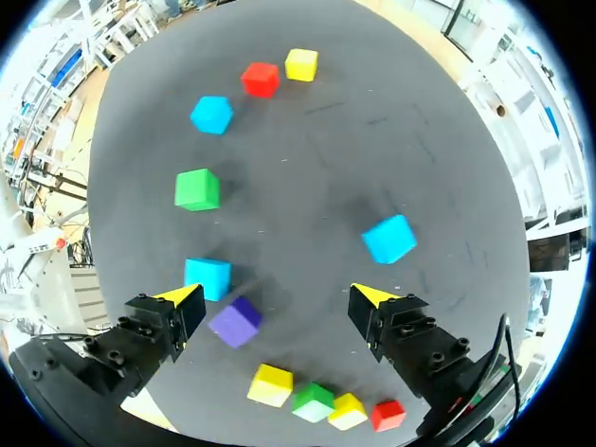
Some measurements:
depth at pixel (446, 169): 18.3 cm
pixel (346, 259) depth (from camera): 17.0 cm
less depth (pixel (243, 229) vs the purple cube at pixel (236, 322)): the purple cube at pixel (236, 322)
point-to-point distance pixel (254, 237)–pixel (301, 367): 13.5 cm
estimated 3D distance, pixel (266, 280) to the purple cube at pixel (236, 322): 4.7 cm
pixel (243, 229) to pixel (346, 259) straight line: 9.5 cm
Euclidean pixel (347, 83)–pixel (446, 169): 15.8 cm
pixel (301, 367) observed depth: 15.6 cm
